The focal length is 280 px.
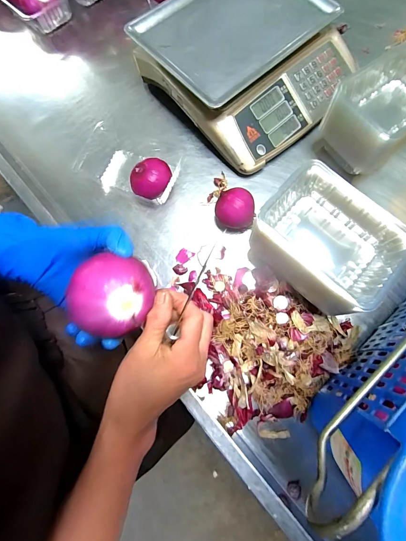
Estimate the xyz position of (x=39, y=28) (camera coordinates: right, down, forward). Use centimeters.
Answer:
(-37.0, -55.1, 61.7)

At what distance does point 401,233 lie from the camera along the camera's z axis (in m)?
0.329

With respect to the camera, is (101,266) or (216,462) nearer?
(101,266)

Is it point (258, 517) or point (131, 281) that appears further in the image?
point (258, 517)

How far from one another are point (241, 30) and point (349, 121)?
280 mm

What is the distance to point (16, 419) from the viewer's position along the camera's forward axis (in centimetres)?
22.6

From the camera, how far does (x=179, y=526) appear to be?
113.9 centimetres

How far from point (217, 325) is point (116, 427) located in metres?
0.222

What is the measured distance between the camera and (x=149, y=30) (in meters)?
0.477

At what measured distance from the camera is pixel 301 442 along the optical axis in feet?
1.443

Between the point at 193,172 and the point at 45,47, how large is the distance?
488 millimetres

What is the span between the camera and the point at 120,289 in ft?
0.840

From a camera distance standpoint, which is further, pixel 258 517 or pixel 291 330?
pixel 258 517

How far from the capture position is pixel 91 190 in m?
0.548

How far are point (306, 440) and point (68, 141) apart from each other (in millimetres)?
683

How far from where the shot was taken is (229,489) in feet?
3.700

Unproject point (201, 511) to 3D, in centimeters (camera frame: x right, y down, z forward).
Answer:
(0.3, 88.2, 114.0)

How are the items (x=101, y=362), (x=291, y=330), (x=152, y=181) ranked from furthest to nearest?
(x=152, y=181)
(x=291, y=330)
(x=101, y=362)

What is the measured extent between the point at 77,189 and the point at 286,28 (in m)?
0.505

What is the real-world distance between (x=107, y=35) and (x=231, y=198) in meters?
0.595

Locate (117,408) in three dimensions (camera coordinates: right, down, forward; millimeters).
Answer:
(-71, 116, 263)

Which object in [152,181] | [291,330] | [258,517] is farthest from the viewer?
[258,517]

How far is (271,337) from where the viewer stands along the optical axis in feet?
1.409
